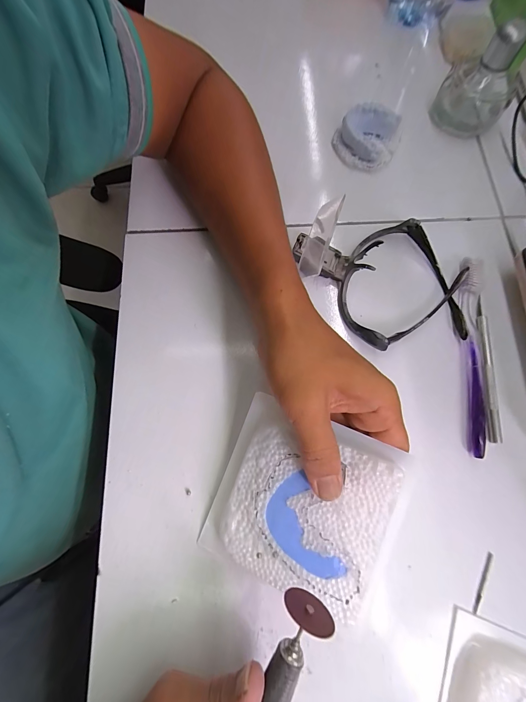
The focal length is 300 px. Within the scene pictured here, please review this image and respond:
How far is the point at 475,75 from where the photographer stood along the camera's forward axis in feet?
1.079

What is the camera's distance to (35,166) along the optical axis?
179 mm

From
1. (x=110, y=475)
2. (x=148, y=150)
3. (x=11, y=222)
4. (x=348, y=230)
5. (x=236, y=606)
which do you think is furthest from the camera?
(x=348, y=230)

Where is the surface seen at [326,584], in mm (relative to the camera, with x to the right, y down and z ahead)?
(40, 149, 189)

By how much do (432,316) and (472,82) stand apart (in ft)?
0.948

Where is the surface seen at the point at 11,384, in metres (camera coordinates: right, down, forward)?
(-0.178, 0.024, 0.209)

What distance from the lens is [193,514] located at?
23.7 centimetres

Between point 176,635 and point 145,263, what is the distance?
316 mm

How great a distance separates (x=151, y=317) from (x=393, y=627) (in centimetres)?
31.9

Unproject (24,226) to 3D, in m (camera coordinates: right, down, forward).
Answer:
(-0.160, -0.084, 0.199)

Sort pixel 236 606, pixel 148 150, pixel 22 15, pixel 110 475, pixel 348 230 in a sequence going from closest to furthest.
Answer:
pixel 22 15, pixel 236 606, pixel 110 475, pixel 148 150, pixel 348 230

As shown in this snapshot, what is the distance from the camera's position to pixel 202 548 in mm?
230

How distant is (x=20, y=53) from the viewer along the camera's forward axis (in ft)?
0.484

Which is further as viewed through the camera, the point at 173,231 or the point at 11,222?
the point at 173,231

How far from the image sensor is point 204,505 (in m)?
0.238

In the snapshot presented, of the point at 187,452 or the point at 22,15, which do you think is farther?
the point at 187,452

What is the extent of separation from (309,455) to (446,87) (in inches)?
18.22

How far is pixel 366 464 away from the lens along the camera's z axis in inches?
7.67

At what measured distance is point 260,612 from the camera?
0.719ft

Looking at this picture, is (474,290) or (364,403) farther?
(474,290)

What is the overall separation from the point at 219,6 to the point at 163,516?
0.764 meters

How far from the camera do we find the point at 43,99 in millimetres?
164

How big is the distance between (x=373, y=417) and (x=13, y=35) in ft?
0.925
